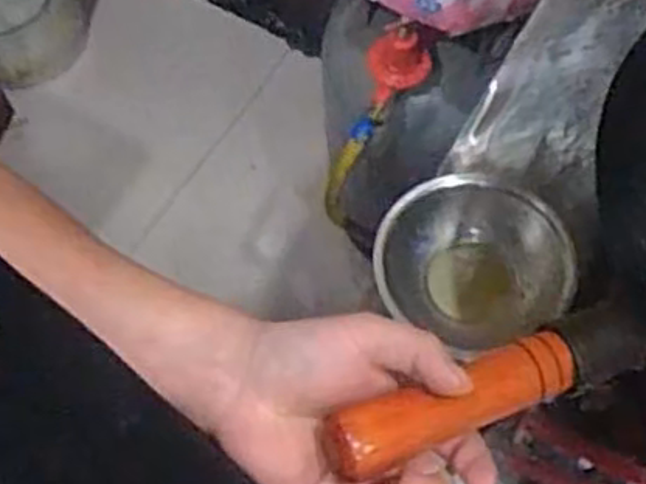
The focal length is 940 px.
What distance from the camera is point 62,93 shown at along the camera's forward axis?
180.1 centimetres

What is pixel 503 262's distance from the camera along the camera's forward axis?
77.7 centimetres

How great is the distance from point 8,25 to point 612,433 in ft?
4.334

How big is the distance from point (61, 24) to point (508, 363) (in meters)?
1.565

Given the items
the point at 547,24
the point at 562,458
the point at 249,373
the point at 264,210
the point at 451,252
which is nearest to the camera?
the point at 249,373

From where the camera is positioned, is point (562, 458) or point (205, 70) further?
point (205, 70)

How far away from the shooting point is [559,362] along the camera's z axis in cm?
48.1

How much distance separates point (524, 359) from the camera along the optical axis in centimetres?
47.6

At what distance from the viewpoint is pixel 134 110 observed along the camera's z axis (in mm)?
1793

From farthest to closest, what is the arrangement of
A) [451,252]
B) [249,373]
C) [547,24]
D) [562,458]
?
1. [547,24]
2. [451,252]
3. [562,458]
4. [249,373]

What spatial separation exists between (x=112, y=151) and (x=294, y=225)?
36.9 centimetres

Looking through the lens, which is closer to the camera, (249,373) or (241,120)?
(249,373)

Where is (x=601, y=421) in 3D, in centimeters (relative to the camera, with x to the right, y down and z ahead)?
(18.5, 11.9, 62.7)

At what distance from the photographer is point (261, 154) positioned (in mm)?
1731

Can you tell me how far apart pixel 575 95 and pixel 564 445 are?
0.343 metres

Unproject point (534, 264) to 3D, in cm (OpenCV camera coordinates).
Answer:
(17.3, 1.8, 76.8)

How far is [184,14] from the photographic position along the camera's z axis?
6.052 ft

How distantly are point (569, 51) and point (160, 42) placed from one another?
1.121m

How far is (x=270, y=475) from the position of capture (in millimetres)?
460

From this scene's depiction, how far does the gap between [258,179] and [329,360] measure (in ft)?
4.226

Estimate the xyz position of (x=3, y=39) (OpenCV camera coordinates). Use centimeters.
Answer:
(-61.2, -38.9, 182.0)

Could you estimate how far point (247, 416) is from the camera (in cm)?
44.9

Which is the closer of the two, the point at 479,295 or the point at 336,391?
the point at 336,391
